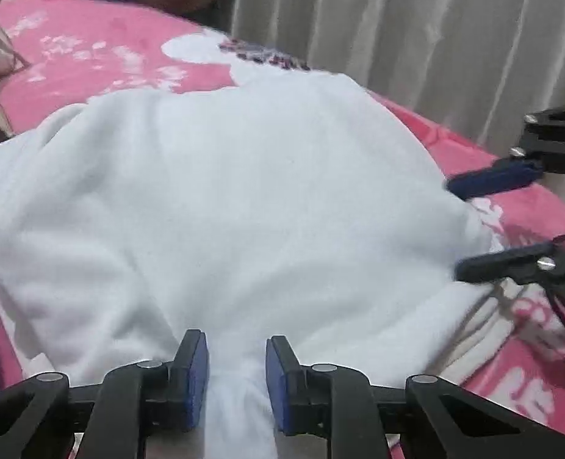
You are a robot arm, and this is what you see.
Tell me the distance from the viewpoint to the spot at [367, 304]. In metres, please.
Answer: Roughly 0.177 metres from the viewpoint.
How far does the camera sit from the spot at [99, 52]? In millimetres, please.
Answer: About 415 millimetres.
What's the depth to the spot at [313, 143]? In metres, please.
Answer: 0.211 metres.
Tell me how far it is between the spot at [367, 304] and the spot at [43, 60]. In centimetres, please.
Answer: Roughly 39.4 centimetres in a straight line.
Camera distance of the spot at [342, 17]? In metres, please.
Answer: The camera is 1.187 metres from the spot at [342, 17].
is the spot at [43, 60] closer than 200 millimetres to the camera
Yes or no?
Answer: No
